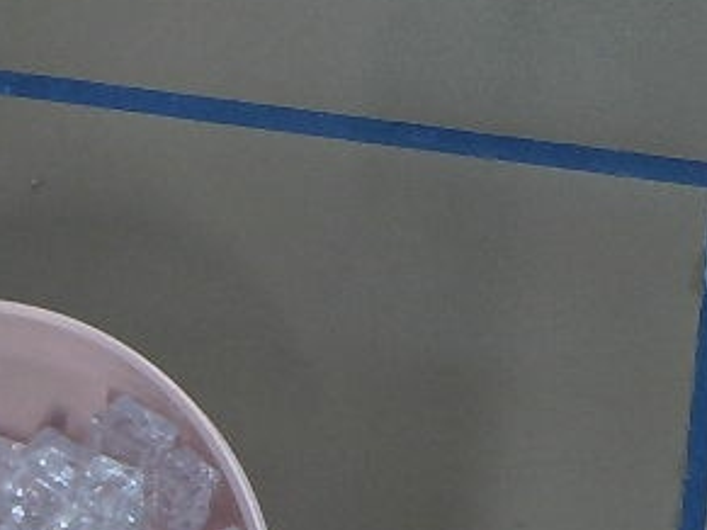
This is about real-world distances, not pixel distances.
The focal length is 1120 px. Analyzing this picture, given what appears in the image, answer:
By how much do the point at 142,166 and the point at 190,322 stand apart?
0.215ft

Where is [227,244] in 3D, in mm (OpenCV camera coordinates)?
(-49, -9, 453)

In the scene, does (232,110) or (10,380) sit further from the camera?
(232,110)

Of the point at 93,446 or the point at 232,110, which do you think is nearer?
the point at 93,446

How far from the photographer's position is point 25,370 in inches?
16.26

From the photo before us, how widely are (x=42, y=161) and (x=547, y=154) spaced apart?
20.1 cm

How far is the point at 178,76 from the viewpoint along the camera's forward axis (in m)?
0.465

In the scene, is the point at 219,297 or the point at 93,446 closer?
the point at 93,446

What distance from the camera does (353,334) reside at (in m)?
0.441

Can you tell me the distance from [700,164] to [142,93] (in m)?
0.226

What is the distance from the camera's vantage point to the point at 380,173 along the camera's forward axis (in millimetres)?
447

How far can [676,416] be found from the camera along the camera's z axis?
41.9cm

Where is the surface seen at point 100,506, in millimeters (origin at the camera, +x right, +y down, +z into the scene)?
(-84, 81, 410)

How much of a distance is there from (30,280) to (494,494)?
0.197 m

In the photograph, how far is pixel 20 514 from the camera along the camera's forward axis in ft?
1.357

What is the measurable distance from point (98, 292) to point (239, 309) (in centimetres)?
5.5

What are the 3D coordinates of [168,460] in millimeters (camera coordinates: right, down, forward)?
(-62, 66, 411)

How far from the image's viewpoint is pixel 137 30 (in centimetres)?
47.0

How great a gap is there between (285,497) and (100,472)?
67mm

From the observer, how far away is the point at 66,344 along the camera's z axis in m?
0.376

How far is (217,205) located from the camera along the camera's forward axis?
1.494ft
